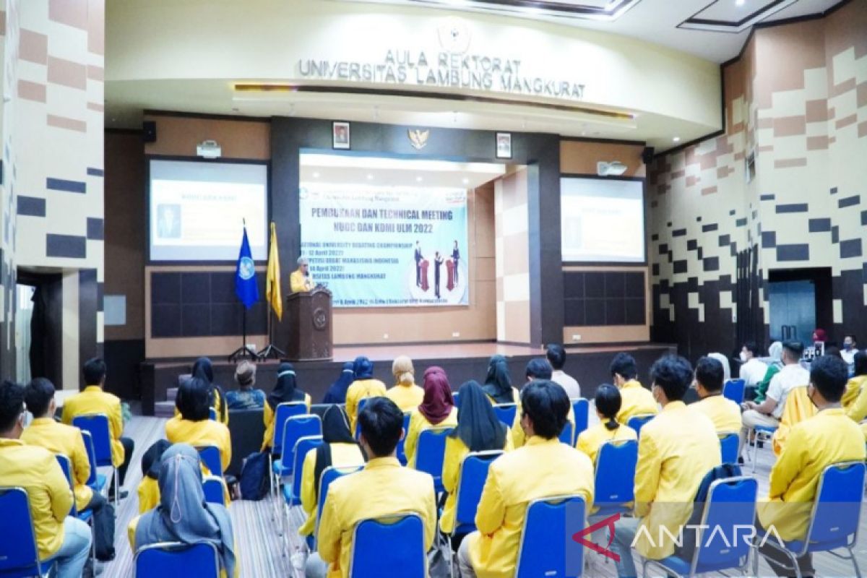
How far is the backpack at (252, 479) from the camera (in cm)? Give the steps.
Edge pixels: (255, 452), (254, 501)
True span ≈ 37.1 cm
Span in pixels = √((255 - 254)² + (501 - 452)²) = 49 px
Focal length ≈ 620 px
Distance from the camera = focal length · true span / span in pixels = 620 · 37.1 / 49 = 469.4 cm
